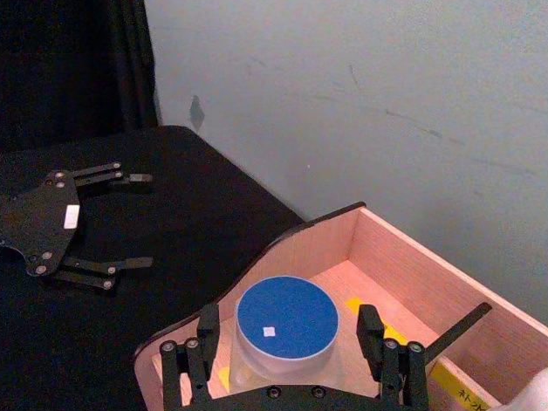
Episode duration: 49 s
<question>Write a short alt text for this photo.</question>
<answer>A black gripper around a blue-topped container over an open wooden box, with another black gripper over a dark surface on the left.</answer>
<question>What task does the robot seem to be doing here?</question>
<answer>It seems to be picking up a blue-lidded container from a wooden box or placing it there.</answer>
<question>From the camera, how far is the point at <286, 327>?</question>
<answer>15.9 centimetres</answer>
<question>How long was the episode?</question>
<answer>49 seconds</answer>
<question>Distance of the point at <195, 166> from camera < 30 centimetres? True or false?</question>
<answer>false</answer>
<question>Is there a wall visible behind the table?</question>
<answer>Yes, a plain grayish wall is visible behind it.</answer>
